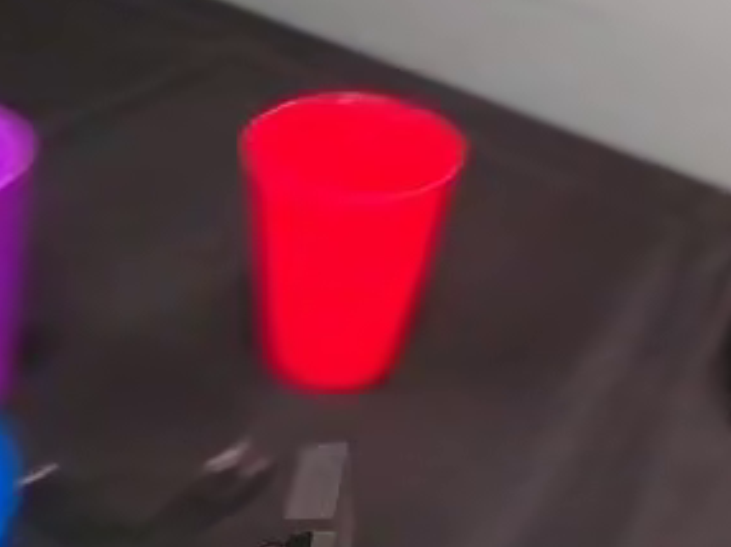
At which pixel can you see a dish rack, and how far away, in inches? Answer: Can't see any dish rack.
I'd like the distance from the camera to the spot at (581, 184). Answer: 18.4 inches.
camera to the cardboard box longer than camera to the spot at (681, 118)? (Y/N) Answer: No cardboard box visible.
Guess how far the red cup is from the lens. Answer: 11.4 inches.
